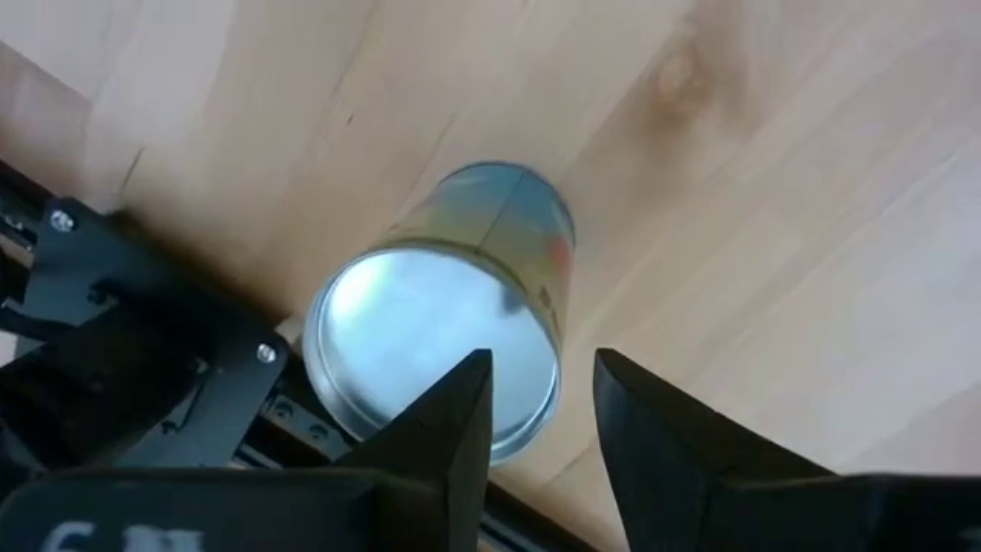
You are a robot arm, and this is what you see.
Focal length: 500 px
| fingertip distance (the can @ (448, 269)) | 0.034 metres |
